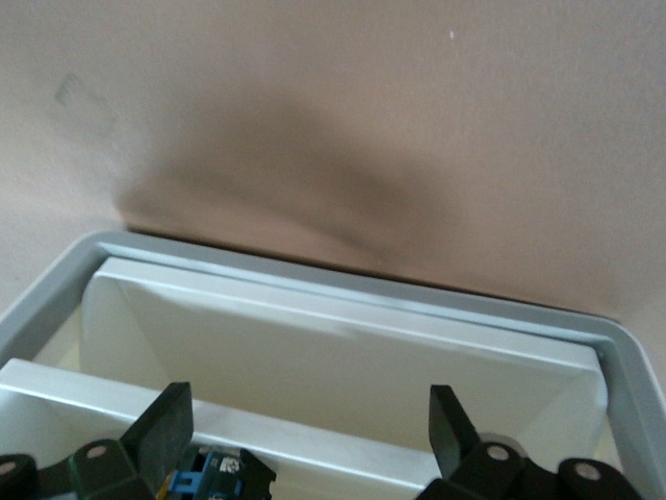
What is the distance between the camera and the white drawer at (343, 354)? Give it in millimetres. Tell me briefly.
The white drawer at (343, 354) has a depth from the camera of 225 millimetres.
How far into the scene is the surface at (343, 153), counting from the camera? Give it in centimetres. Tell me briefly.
The estimated depth of the surface at (343, 153) from the camera is 16.1 centimetres.
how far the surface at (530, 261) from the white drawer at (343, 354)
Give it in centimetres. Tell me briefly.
The Euclidean distance from the surface at (530, 261) to the white drawer at (343, 354) measures 10.8 centimetres.
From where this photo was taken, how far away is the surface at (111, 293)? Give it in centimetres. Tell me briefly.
From the lens, the surface at (111, 293) is about 21.3 centimetres away.
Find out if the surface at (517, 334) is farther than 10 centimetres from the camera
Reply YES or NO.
YES
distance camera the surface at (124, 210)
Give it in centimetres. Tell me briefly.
Along the camera's viewing axis, the surface at (124, 210) is 21.7 centimetres out.
